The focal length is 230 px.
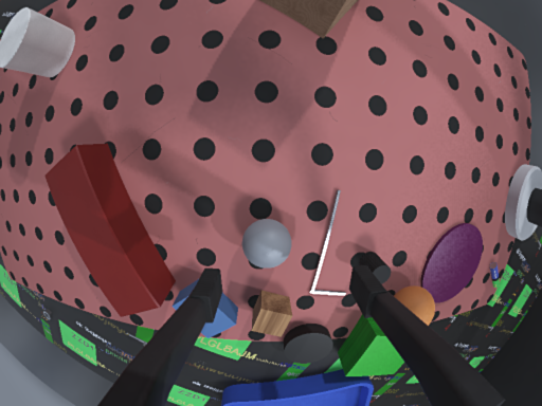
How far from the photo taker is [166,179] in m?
0.150

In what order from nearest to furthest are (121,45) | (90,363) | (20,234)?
(121,45), (20,234), (90,363)

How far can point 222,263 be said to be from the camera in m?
0.167

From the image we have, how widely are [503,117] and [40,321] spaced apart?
24.90 inches

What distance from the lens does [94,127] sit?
13.8 centimetres

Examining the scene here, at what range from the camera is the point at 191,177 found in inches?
5.94

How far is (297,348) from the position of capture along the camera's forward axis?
175mm

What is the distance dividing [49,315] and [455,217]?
1.534 ft

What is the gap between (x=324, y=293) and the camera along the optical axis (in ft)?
0.567

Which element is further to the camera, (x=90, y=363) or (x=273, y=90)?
(x=90, y=363)

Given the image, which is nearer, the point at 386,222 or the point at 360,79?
the point at 360,79

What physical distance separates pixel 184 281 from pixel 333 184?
135 millimetres

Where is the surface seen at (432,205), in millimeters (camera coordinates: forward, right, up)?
(162, 134, -2)

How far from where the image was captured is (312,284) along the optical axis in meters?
0.171

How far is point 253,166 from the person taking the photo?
0.151 metres

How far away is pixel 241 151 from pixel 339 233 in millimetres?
89

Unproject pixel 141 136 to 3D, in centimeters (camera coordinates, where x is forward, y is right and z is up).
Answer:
(14.2, -9.1, 4.6)

